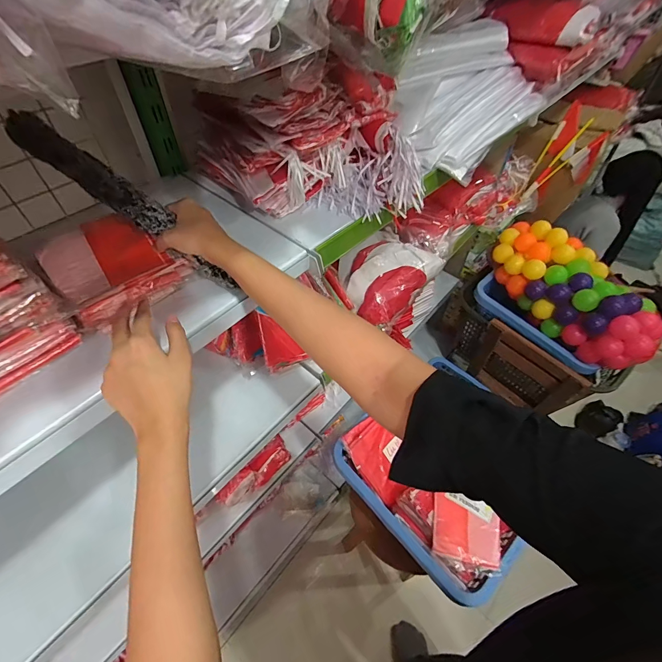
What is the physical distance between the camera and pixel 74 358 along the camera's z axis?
15.83 inches

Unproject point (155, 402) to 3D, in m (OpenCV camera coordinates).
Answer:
(-0.162, 0.066, 0.332)

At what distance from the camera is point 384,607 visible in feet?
3.907

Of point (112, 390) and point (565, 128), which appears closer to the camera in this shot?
point (112, 390)

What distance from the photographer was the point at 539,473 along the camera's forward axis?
243 millimetres

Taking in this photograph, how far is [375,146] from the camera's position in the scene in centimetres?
60.1

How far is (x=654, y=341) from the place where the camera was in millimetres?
856

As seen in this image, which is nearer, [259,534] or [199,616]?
[199,616]

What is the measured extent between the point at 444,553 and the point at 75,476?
72.0 centimetres

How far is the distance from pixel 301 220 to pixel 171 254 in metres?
0.214

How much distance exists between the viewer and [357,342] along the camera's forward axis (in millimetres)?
340

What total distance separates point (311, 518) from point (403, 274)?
888 millimetres

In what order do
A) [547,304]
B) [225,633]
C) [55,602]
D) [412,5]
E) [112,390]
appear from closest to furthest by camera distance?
[412,5] < [112,390] < [55,602] < [547,304] < [225,633]

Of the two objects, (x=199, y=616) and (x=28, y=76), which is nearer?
(x=28, y=76)

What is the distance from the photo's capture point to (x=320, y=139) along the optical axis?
527 millimetres

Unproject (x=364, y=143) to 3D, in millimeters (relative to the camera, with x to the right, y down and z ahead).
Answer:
(57, -325, 606)

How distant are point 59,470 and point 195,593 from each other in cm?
52.3

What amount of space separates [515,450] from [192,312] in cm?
38.4

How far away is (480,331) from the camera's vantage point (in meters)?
1.220

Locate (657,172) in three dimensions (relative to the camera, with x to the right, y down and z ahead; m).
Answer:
(1.405, -0.685, 1.502)

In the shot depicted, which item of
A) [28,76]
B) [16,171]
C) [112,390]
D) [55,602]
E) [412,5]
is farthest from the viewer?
[55,602]

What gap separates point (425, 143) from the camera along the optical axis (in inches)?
26.28

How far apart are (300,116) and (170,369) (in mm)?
413
